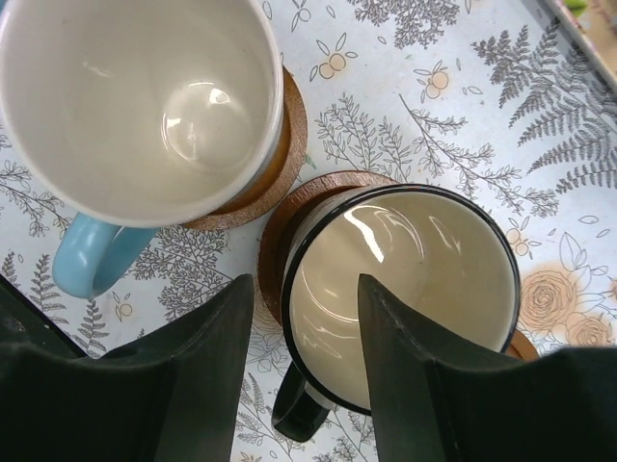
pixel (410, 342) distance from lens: 3.2 in
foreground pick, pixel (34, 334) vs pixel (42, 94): Pixel (42, 94)
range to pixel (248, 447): 9.6 in
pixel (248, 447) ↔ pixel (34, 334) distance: 6.0 in
